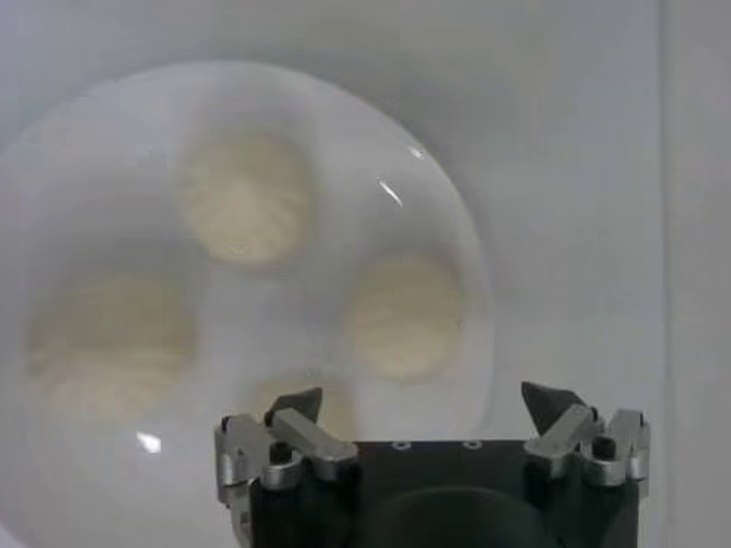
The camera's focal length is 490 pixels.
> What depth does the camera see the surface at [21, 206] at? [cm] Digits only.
27.3
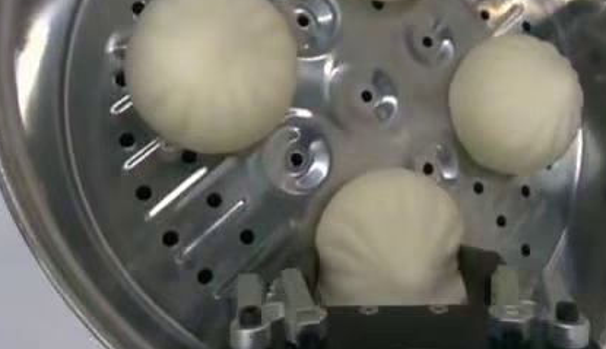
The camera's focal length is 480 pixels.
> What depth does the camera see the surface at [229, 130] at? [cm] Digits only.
20.8
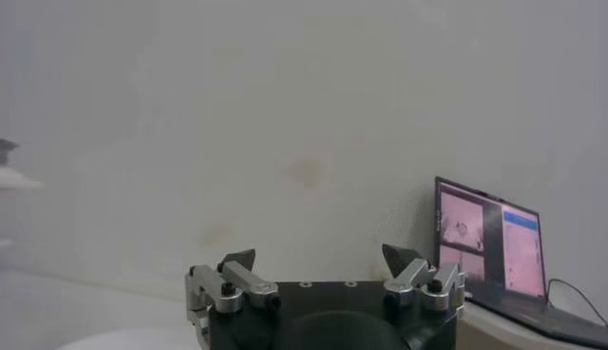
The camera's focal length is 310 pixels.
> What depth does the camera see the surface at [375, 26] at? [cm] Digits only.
78.2
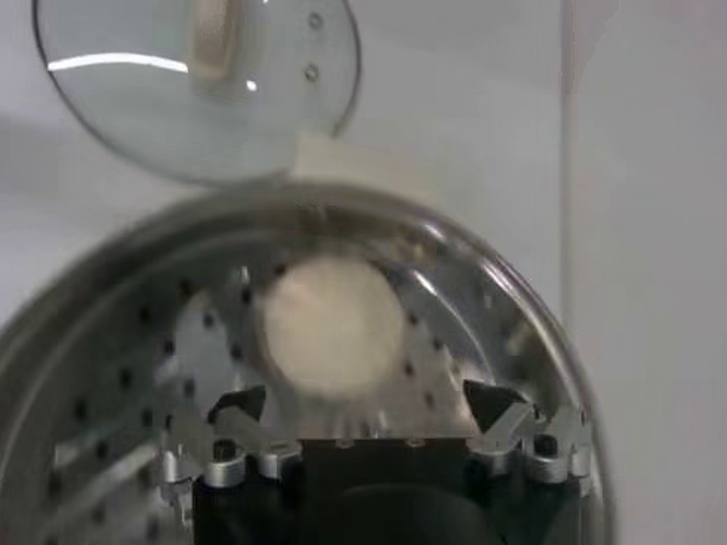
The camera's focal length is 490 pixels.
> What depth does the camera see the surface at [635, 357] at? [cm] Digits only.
46.0
